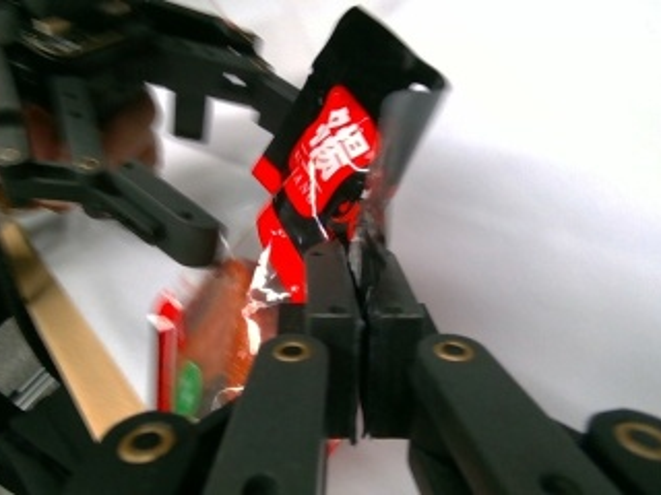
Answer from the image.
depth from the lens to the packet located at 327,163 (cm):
12.0
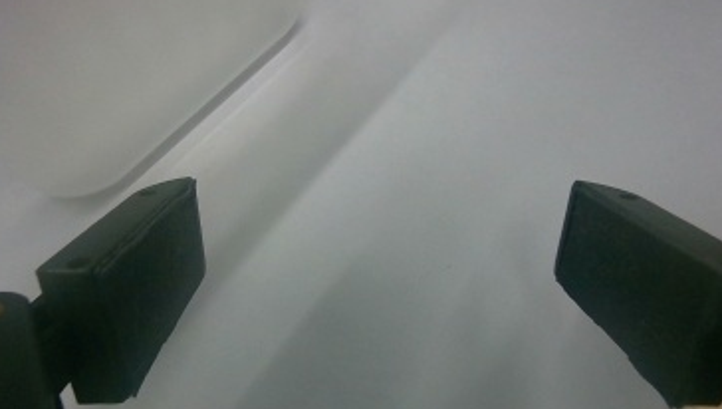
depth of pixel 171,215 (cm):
8.5
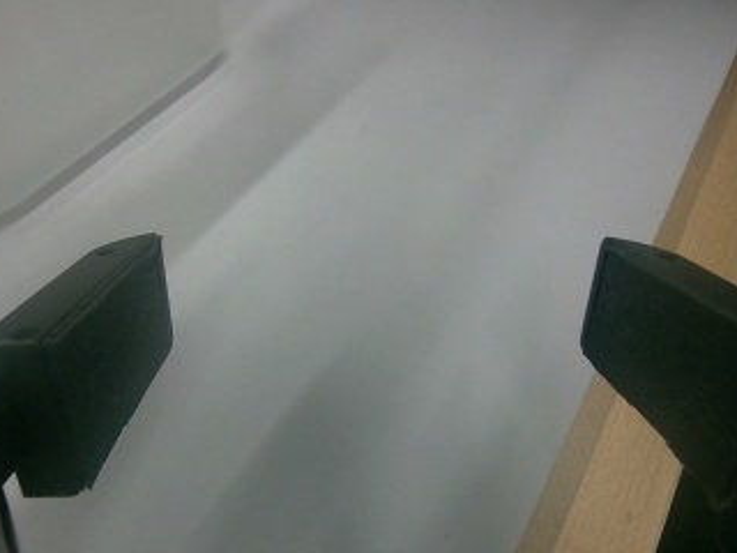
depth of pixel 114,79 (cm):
16.8
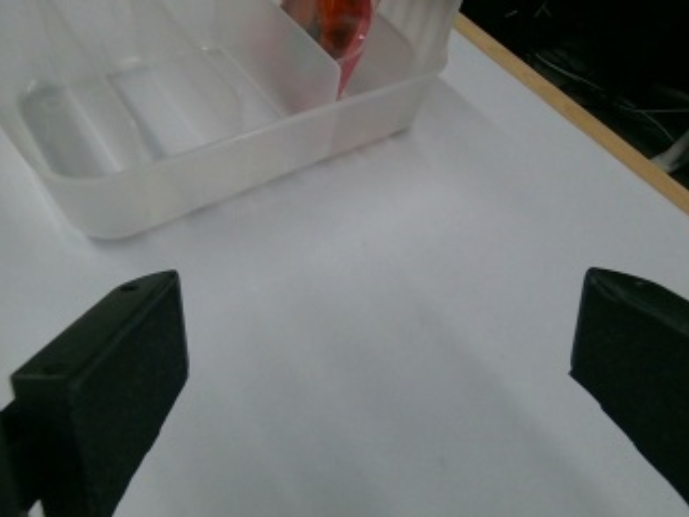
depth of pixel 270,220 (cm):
24.9
